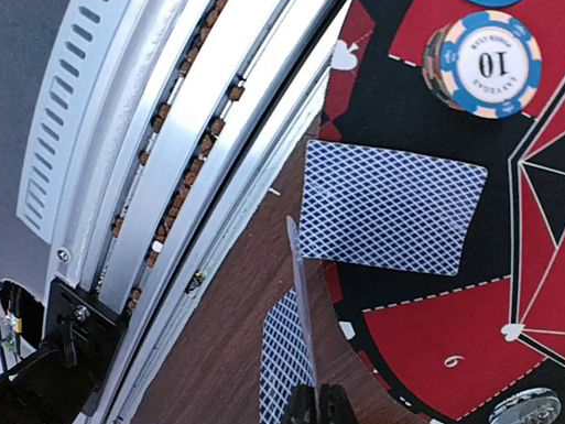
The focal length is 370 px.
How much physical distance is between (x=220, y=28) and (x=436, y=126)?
11.0 cm

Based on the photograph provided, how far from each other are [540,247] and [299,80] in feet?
0.507

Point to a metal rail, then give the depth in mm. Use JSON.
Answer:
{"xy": [176, 159], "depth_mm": 192}

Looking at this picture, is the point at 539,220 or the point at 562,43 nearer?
the point at 562,43

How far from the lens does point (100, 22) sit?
0.544 ft

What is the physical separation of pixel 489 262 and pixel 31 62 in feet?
0.960

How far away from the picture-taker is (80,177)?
0.210 metres

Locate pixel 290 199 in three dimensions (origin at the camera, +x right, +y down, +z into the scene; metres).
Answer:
(0.004, -0.006, 0.189)

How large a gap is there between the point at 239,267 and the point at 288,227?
4.2cm

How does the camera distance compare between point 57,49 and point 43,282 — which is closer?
point 57,49

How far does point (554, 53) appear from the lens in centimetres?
12.8

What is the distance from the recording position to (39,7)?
0.549 feet

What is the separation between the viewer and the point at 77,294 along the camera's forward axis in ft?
0.828

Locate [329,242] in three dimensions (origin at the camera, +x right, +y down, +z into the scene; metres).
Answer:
(0.023, 0.015, 0.178)

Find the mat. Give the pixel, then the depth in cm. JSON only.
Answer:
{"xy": [391, 206], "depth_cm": 16.6}

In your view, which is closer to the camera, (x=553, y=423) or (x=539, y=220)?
(x=539, y=220)

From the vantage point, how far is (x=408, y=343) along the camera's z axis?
0.212 metres

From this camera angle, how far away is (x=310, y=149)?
0.166 m

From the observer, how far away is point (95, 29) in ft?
0.551
